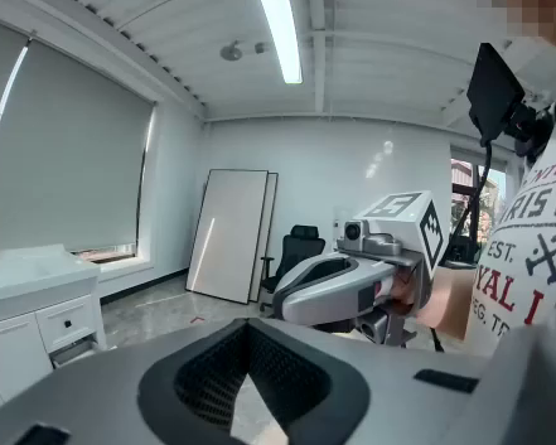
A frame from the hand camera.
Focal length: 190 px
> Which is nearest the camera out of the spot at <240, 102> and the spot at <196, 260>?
The spot at <196, 260>.
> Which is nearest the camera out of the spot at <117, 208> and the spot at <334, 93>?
The spot at <117, 208>.
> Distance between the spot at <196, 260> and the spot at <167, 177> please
About 1.31 m.
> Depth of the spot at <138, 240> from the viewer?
About 2.23 m.
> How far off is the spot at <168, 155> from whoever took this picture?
About 2.42 m.
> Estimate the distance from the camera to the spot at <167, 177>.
About 2.45 m.
